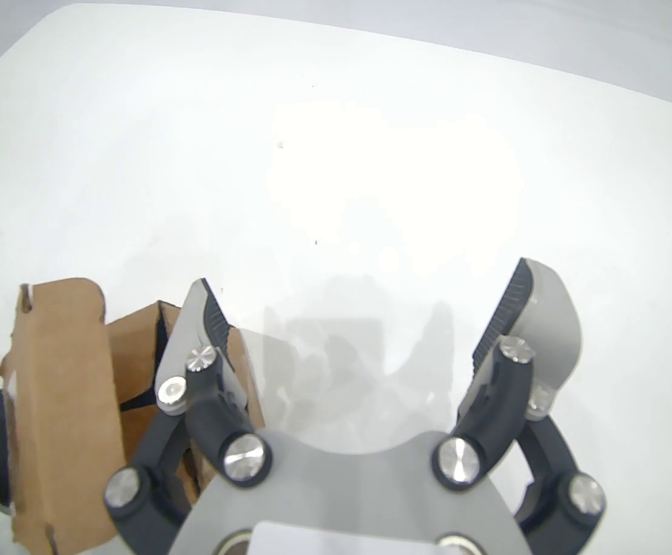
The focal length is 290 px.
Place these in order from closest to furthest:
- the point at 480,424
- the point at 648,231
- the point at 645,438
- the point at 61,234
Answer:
the point at 480,424, the point at 645,438, the point at 648,231, the point at 61,234

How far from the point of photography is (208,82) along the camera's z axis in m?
0.299

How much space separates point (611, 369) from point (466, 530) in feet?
0.649

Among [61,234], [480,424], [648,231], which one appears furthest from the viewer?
[61,234]

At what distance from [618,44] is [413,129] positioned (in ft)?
5.987

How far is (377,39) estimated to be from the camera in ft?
0.978

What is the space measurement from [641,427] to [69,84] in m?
0.628

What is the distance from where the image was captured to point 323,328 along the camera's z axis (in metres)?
0.201

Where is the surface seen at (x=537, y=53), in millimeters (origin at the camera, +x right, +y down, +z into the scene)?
(903, -999, 1156)

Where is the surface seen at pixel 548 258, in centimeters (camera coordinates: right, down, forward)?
(15.6, -1.4, 20.2)

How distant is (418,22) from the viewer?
1.284 metres

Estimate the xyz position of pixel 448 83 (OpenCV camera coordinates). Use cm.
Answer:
(11.3, -19.1, 26.7)

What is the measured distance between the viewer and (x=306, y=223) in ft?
0.754

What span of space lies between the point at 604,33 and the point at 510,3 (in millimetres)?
479

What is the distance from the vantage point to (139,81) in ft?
1.023

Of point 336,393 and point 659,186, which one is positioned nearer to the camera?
point 336,393

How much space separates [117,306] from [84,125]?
22.7 centimetres

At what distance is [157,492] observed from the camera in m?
0.071

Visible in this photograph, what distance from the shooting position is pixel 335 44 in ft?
0.989

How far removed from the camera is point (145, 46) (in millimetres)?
335

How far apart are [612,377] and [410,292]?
13.6 cm

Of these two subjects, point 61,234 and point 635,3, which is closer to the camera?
point 61,234

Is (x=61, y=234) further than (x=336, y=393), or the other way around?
(x=61, y=234)
